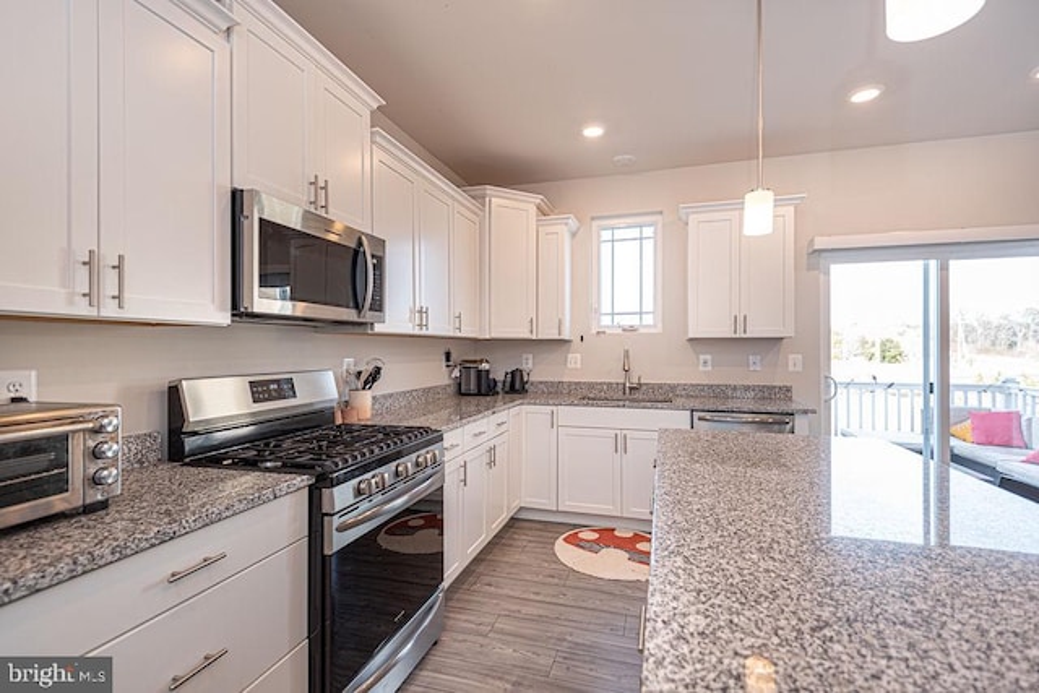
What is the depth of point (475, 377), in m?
3.78
